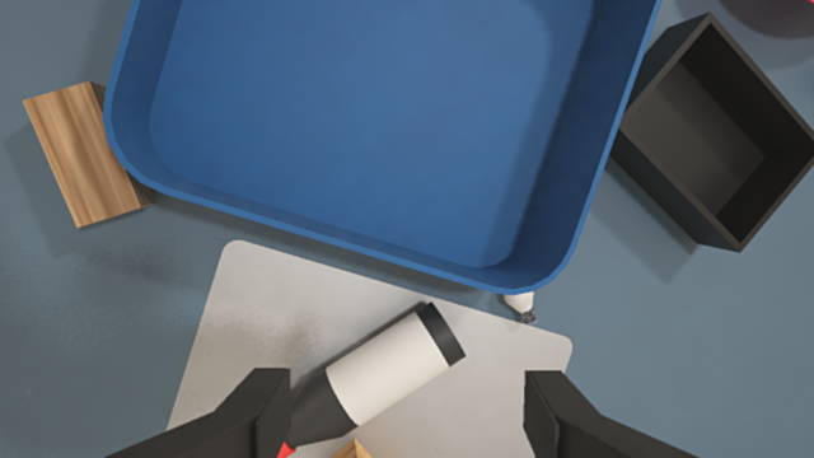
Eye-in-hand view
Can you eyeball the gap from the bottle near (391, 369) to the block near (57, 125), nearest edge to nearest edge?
16.8 cm.

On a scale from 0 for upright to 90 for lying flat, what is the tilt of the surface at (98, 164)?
90 degrees.

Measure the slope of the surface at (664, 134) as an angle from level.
0 degrees.

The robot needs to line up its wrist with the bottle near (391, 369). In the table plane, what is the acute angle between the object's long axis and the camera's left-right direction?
31 degrees.

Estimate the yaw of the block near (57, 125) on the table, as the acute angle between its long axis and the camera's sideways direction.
72 degrees.

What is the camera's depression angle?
78 degrees.

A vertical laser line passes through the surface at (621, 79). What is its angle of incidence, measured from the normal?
89 degrees.

